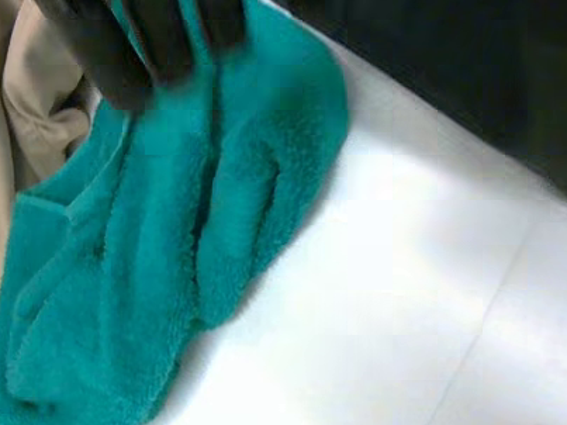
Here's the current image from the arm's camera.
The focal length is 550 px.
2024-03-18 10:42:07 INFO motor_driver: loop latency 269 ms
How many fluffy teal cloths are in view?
There is one fluffy teal cloth.

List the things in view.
Teal towel, beige fabric, black gripper fingers, white surface, dark area at top right

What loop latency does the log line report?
The log line reports a loop latency of 269 ms.

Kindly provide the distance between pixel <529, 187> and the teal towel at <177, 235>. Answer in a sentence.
The distance from pixel <529, 187> to the teal towel at <177, 235> is 6.0 inches.

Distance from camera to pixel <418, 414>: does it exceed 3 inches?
Yes

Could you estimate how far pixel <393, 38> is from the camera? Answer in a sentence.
Relative to the camera, pixel <393, 38> sits at a depth of 7.7 inches.

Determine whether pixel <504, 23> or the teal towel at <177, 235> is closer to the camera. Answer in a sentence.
For pixel <504, 23> versus the teal towel at <177, 235>, closer to the camera is pixel <504, 23>.

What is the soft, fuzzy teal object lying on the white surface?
It looks like a towel or a piece of plush cloth.

